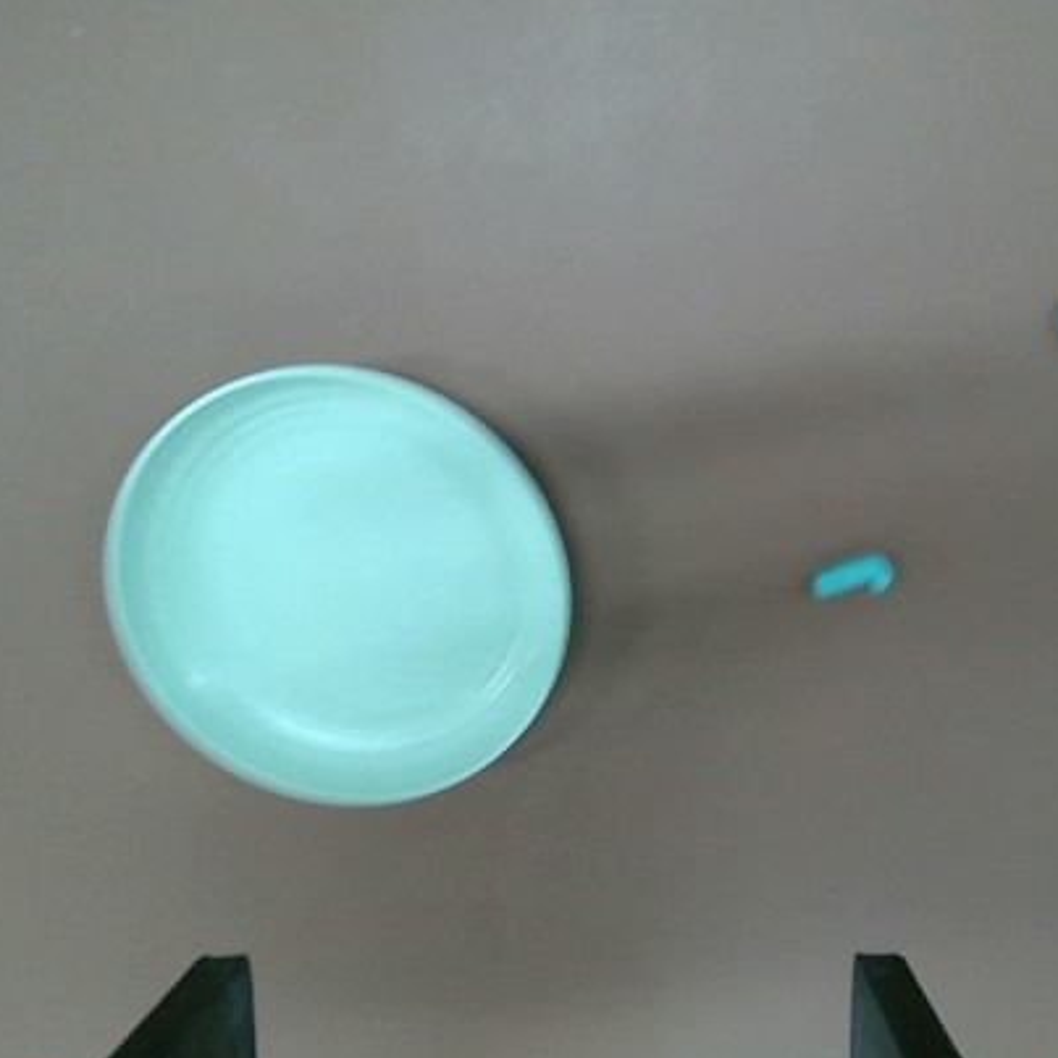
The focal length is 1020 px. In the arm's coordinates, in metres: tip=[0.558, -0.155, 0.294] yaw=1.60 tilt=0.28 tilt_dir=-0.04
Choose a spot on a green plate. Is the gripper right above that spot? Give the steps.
Green plate: at (339, 576)
Spot straight below the gripper: (607, 493)
Error right in the picture ≈ -0.119 m
Error up in the picture ≈ -0.035 m
Picture right, in the arm's axes = (cos(yaw), sin(yaw)) = (cos(1.60), sin(1.60)) = (-0.029, 1.000)
Picture up, in the arm's axes = (-sin(yaw), cos(yaw)) = (-1.000, -0.029)
Move = error right × picture right + error up × picture up = -0.119 × (-0.029, 1.000) + (-0.035) × (-1.000, -0.029) = (0.038, -0.118) m
Target = tip + move = (0.558, -0.155) + (0.038, -0.118) = (0.596, -0.273) m
Distance to move = √(0.038² + (-0.118)²) = 0.124 m
Lined up (within 0.02 m)? 0.124 ≥ 0.02, so no
